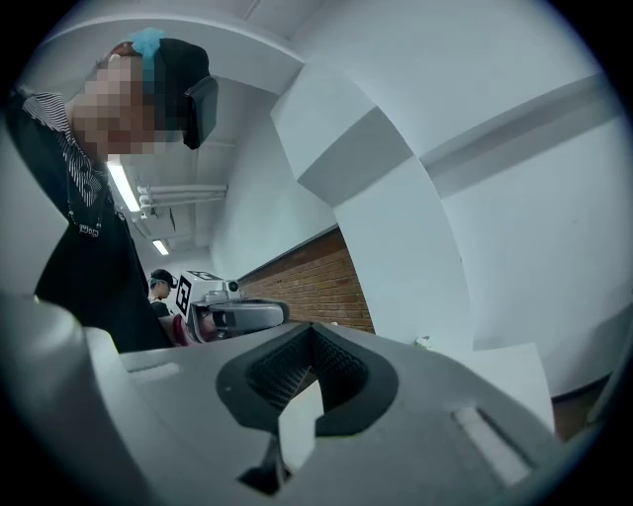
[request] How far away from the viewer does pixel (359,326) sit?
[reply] Around 76.0 centimeters
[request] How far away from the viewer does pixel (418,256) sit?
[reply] Around 36.4 centimeters
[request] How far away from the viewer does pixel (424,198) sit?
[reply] Around 33.0 centimeters
